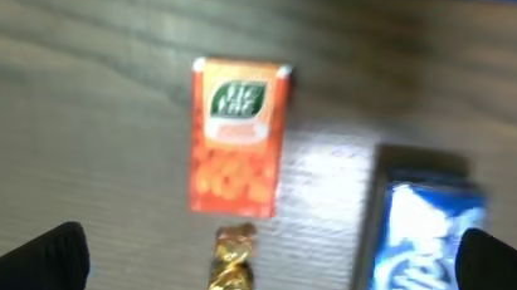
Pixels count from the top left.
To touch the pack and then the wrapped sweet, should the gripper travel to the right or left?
left
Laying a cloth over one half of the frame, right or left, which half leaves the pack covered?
right
